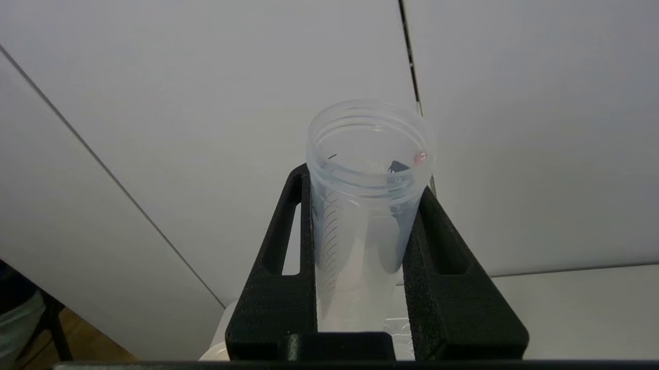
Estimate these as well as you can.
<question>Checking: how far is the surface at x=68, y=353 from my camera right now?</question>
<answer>136.1 centimeters</answer>
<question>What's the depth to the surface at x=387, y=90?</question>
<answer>33.5 centimeters</answer>
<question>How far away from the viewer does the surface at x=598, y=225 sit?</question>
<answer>41.6 centimeters</answer>
